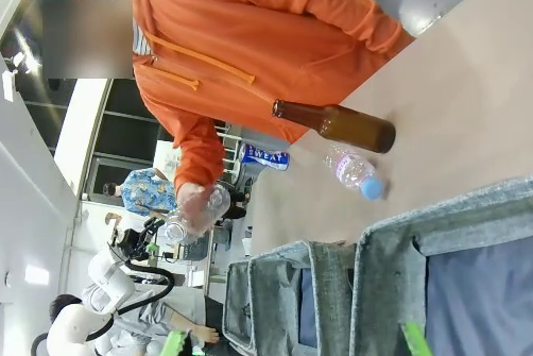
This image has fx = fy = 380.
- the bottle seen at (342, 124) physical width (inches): 2.0
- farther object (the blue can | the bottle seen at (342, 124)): blue can
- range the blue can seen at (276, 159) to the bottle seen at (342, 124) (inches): 19.6
